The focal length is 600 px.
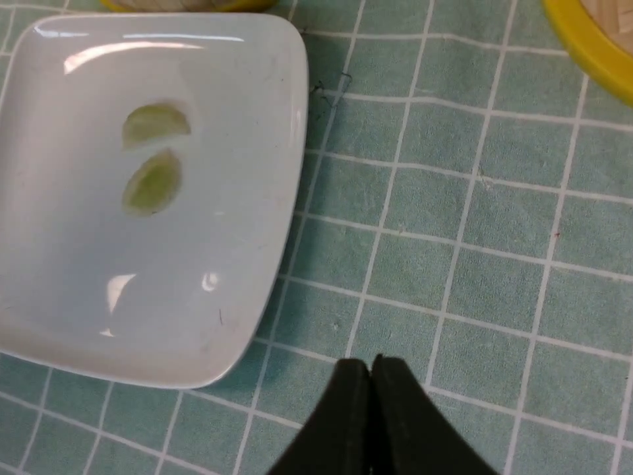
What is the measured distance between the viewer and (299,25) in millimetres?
394

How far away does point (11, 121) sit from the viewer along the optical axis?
444 millimetres

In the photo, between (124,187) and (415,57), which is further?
(124,187)

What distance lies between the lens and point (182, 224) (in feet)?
1.265

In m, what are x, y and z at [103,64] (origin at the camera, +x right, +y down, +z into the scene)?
(-0.150, -0.123, 0.437)

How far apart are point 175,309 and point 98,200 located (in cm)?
9.9

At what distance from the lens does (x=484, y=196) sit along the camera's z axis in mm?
325

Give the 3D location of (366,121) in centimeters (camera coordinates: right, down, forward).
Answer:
(3.1, -7.0, 36.1)

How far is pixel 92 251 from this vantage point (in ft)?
1.328

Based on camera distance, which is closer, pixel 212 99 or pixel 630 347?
pixel 630 347

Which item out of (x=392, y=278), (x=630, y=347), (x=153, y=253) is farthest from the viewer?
(x=153, y=253)

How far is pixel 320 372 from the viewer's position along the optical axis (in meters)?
0.336

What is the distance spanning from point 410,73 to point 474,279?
0.425ft

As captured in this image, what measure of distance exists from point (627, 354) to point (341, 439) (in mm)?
249

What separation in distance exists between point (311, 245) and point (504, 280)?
113 millimetres

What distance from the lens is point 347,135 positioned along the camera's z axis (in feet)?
1.191

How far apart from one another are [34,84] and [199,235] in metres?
0.183

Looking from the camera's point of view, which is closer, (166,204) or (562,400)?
(562,400)

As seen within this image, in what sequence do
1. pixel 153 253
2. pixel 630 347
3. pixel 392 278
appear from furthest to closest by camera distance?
pixel 153 253 > pixel 392 278 > pixel 630 347

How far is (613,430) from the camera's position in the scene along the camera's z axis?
27.8cm

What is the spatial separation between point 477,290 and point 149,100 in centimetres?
25.4

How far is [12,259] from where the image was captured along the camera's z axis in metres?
0.425

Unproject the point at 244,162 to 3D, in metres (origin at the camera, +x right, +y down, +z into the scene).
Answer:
(-0.045, -0.047, 0.380)
